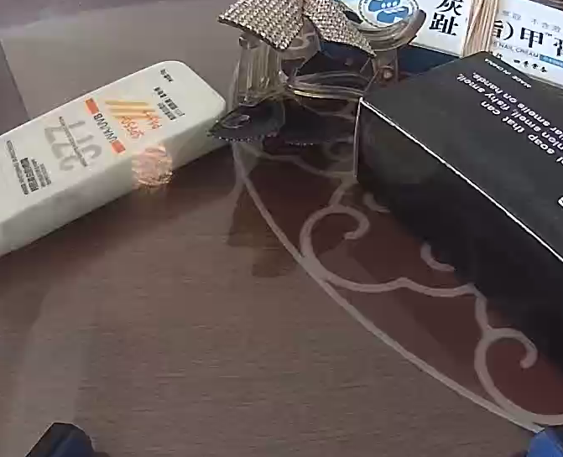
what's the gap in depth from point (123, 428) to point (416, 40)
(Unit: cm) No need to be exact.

7 cm

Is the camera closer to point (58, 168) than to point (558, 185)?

No

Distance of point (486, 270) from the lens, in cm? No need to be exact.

13 cm

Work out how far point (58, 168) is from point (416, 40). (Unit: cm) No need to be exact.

14 cm

